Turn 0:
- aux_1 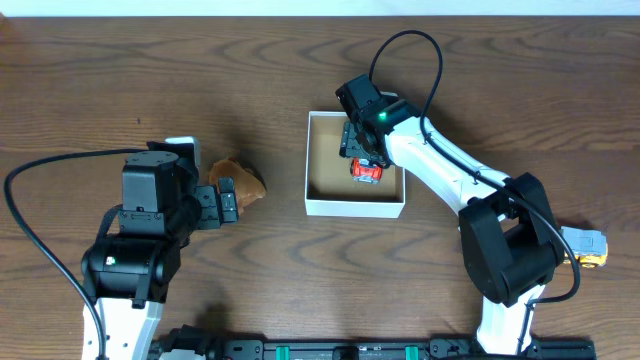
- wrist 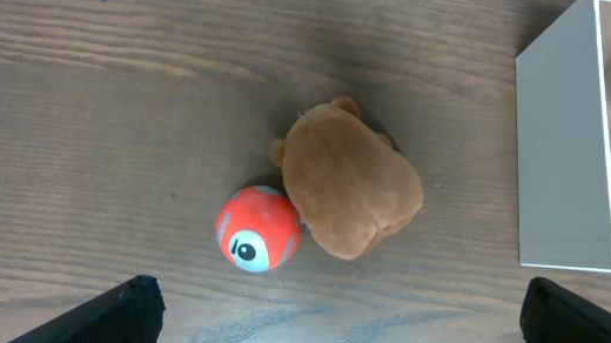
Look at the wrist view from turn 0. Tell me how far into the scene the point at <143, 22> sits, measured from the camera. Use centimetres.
34.5 centimeters
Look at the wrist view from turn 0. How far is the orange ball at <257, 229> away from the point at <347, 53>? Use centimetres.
18.0 centimeters
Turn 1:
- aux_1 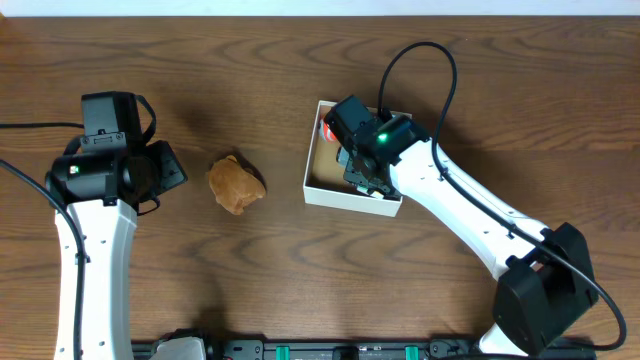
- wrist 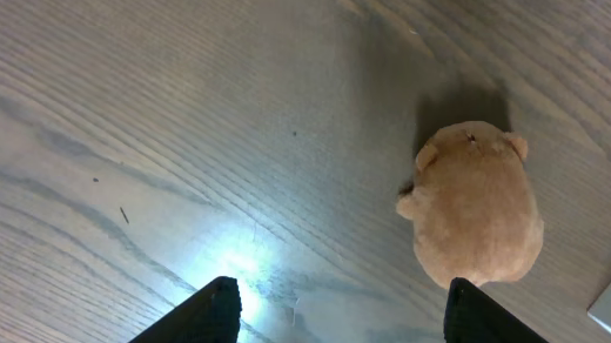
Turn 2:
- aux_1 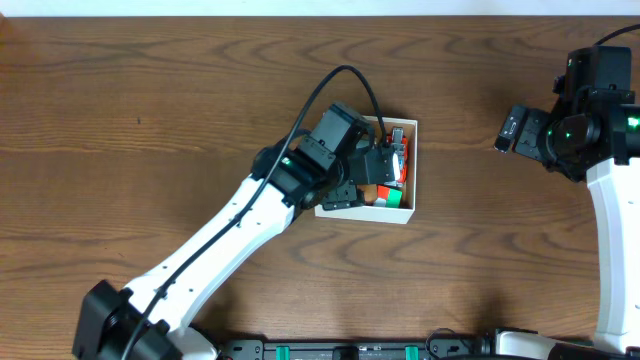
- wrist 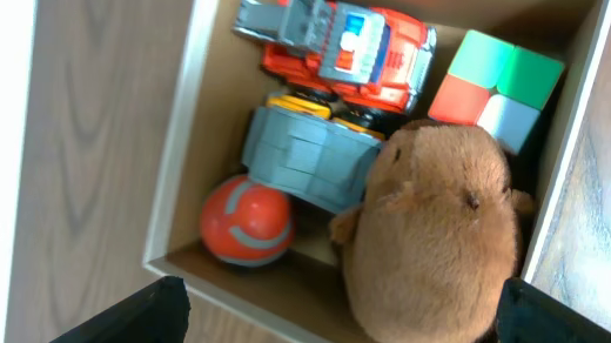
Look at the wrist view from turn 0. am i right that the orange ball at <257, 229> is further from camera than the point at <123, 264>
no
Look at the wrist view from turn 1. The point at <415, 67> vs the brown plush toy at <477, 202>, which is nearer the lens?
the brown plush toy at <477, 202>
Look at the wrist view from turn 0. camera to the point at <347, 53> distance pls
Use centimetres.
33.6 centimeters
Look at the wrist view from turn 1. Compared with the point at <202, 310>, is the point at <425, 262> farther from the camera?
yes
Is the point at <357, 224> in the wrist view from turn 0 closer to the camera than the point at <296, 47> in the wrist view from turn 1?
yes
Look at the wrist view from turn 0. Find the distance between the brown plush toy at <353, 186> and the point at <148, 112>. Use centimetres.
19.7 centimeters
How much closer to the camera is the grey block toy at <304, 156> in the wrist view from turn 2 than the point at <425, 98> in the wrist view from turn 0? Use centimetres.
11.2 centimeters
